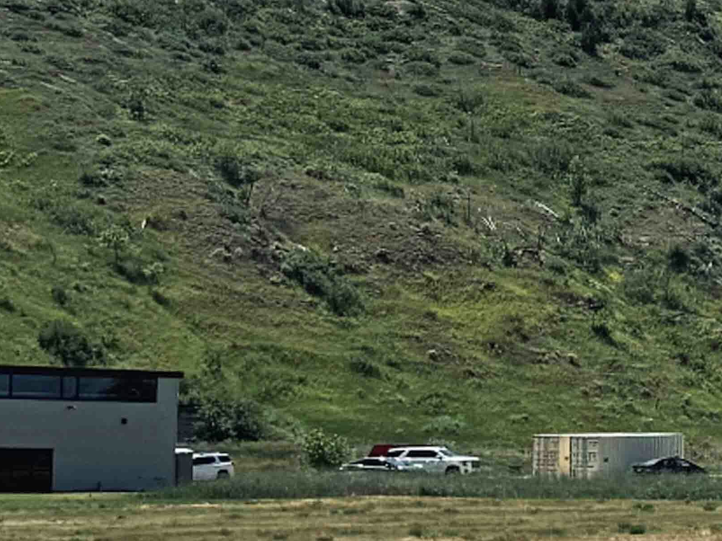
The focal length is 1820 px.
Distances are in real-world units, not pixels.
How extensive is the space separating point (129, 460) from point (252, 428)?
8.19 m

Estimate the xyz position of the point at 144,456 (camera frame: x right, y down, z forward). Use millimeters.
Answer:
(-8486, 7399, 73704)

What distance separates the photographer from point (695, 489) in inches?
2447

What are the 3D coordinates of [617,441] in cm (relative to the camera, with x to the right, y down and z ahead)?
(1058, 711, 7465)

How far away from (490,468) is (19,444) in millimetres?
18675

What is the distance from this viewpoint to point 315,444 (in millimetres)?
73856

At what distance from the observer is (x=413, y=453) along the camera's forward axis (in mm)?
73153

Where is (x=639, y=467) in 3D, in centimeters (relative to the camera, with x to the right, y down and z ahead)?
(1139, 811, 7375)

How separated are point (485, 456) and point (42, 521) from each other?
32616 mm

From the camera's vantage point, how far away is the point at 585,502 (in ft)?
181

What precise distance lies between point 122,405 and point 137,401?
0.60 metres

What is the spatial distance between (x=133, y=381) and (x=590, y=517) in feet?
101

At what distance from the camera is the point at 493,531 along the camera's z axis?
4061 centimetres

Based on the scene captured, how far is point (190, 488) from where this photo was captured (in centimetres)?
6285

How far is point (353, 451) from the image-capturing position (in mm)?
75603

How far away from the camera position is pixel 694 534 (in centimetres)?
3866

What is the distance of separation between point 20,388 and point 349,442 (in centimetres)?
1352

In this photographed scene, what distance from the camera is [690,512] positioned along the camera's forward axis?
49.7m
